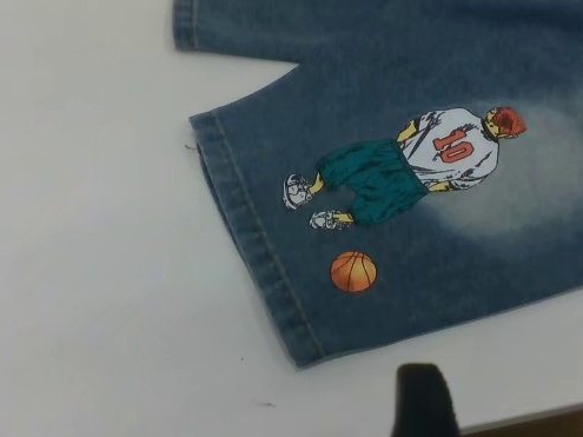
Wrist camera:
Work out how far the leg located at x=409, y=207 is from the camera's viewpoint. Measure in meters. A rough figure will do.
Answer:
0.44 m
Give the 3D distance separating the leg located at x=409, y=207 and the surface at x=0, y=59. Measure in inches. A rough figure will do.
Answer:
12 in
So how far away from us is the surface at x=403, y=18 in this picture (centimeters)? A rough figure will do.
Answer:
52 cm
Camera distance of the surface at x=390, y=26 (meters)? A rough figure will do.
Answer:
0.52 m
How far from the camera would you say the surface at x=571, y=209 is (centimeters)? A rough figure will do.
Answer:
44 cm
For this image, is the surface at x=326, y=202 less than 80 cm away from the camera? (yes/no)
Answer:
yes
